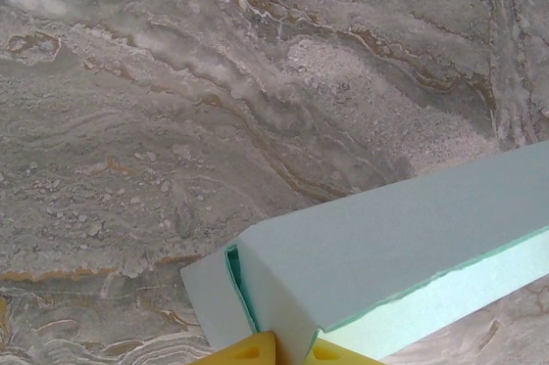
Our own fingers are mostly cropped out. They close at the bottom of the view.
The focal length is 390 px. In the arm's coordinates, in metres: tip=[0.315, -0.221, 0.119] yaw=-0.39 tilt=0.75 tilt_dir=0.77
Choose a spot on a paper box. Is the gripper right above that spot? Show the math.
Paper box: at (373, 269)
Where the gripper would land: (215, 333)
Error right in the picture ≈ 0.010 m
Error up in the picture ≈ 0.019 m
Picture right, in the arm's axes = (cos(yaw), sin(yaw)) = (cos(-0.39), sin(-0.39)) = (0.925, -0.380)
Picture up, in the arm's axes = (-sin(yaw), cos(yaw)) = (0.380, 0.925)
Move = error right × picture right + error up × picture up = 0.010 × (0.925, -0.380) + 0.019 × (0.380, 0.925) = (0.016, 0.014) m
New position = tip + move = (0.315, -0.221) + (0.016, 0.014) = (0.331, -0.207) m
Distance to move = √(0.016² + 0.014²) = 0.021 m
Lined up (within 0.02 m)? 0.021 ≥ 0.02, so no
